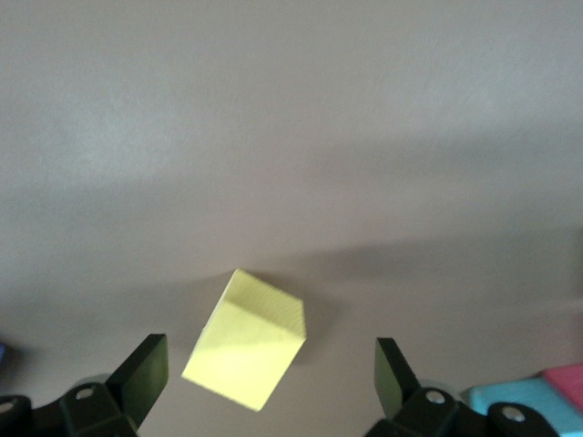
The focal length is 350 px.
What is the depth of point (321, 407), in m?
0.308
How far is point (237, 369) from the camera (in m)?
0.234
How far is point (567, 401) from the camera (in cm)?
27.4
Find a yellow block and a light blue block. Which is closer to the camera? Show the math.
Yellow block: at (251, 337), depth ≈ 22.9 cm
Light blue block: at (533, 393), depth ≈ 28.6 cm
Depths: 22.9 < 28.6
Answer: yellow block
